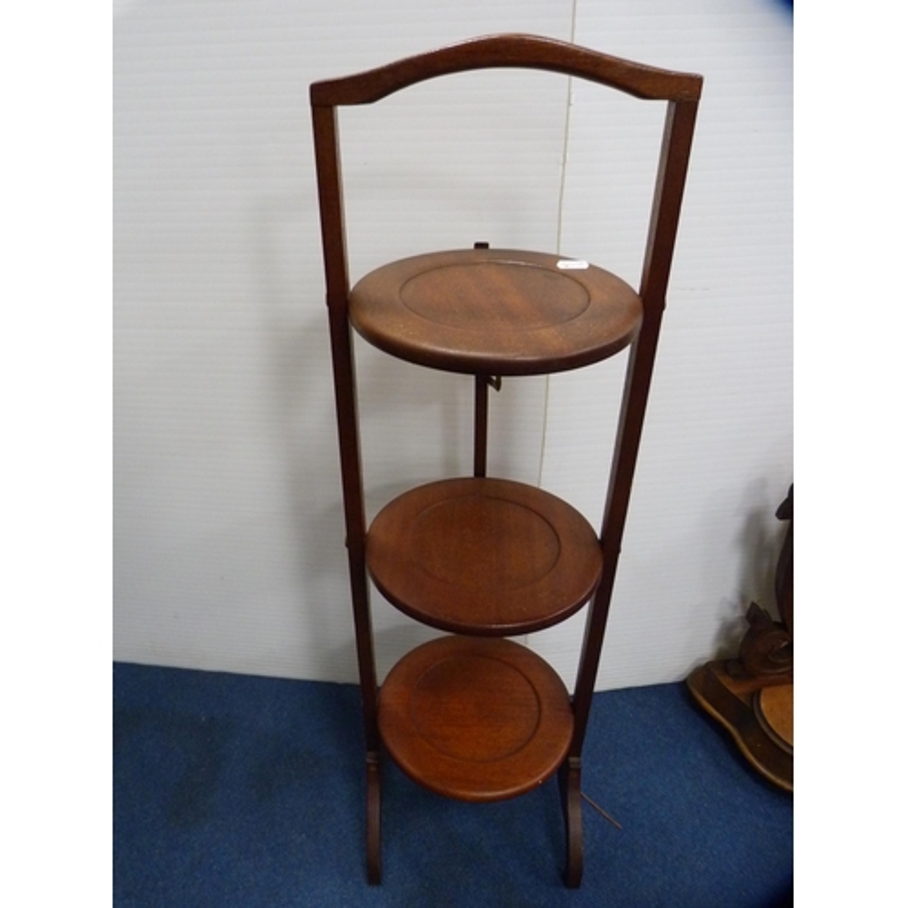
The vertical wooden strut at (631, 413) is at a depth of 84.8 centimeters.
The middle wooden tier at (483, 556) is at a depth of 95.0 centimeters.
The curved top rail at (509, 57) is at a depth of 65.2 centimeters.
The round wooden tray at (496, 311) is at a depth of 77.6 centimeters.
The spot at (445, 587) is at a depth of 90.1 centimeters.
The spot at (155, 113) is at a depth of 97.1 centimeters.
